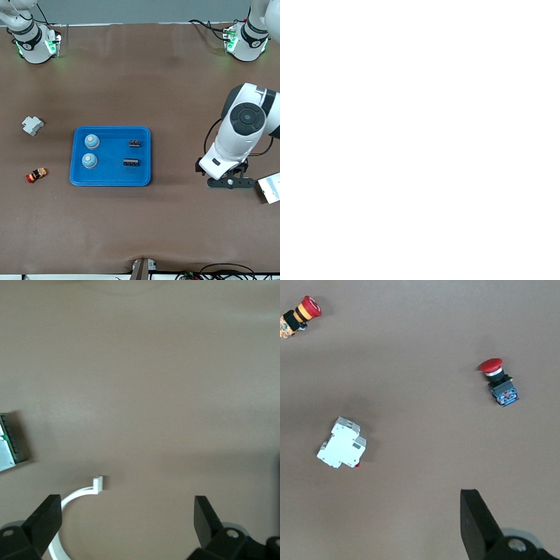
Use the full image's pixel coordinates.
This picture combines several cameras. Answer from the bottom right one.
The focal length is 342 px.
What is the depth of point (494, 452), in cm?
62.4
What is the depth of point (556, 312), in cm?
57.1
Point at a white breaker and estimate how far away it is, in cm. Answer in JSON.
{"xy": [342, 445], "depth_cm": 58.7}
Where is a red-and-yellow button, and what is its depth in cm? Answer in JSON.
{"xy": [295, 318], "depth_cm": 55.3}
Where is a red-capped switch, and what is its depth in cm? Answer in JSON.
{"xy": [499, 382], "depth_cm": 57.4}
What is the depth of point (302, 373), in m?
0.599
